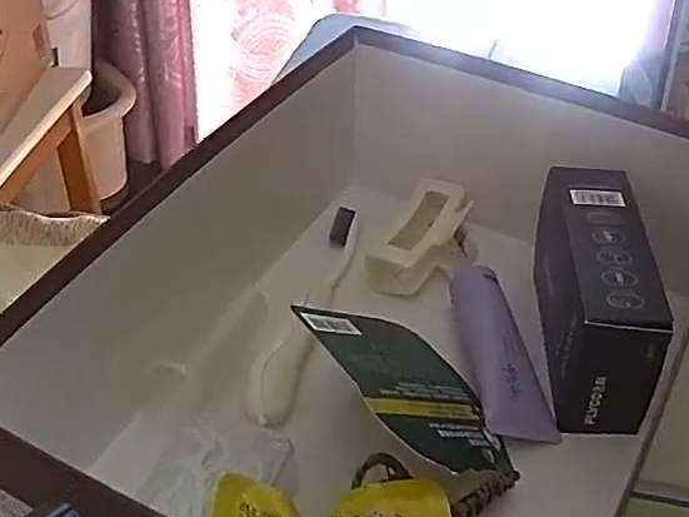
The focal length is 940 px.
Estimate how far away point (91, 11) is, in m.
1.73
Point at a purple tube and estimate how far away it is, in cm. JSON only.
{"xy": [505, 366], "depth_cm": 48.7}
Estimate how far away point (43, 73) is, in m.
1.45
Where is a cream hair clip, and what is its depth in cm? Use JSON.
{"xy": [418, 234], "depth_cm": 57.4}
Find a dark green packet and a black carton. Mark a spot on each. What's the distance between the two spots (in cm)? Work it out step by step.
Dark green packet: at (399, 384), depth ≈ 44.0 cm
Black carton: at (599, 303), depth ≈ 44.0 cm
Gap across the image ≈ 10.3 cm
Depth gap = 44.0 − 44.0 = 0.0 cm
Straight-line distance = √(gap across the image² + depth gap²) = √(10.3² + 0.0²) = 10.3 cm
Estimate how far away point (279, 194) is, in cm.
55.0
